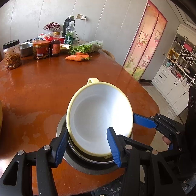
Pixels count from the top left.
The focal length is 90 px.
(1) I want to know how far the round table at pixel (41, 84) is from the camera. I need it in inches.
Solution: 10.7 inches
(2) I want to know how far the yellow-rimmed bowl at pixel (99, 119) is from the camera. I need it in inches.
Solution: 6.3 inches
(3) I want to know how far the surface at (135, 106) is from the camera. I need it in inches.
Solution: 13.2 inches
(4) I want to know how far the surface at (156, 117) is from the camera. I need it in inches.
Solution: 6.1 inches
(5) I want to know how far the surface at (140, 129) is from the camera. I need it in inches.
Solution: 10.2 inches
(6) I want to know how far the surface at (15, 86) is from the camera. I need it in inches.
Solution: 9.0 inches
